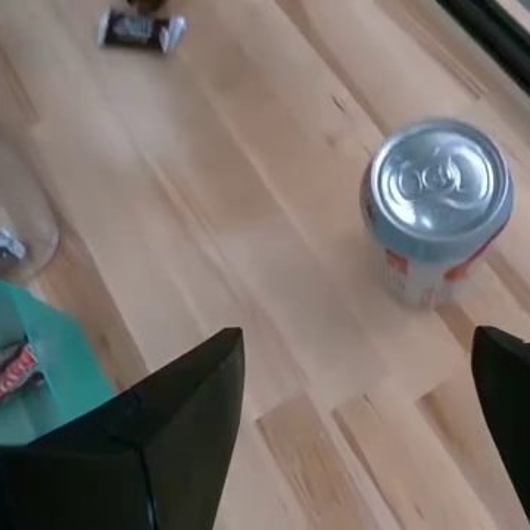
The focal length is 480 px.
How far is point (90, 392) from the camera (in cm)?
29.5
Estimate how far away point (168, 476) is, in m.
0.066
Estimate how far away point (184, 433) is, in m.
0.071
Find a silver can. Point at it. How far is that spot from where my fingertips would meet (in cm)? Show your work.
Where the fingertips would meet: at (366, 346), depth ~ 10.9 cm
Silver can: at (436, 193), depth ~ 19.0 cm
Ahead = object depth - fingertip depth = 19.0 - 10.9 = 8.1 cm
Right of the fingertips ~ 3.6 cm
Down from the fingertips ~ -4.7 cm
Distance = sqrt(ahead**2 + right**2 + down**2) = sqrt(8.1**2 + 3.6**2 + (-4.7)**2) = 10.0 cm
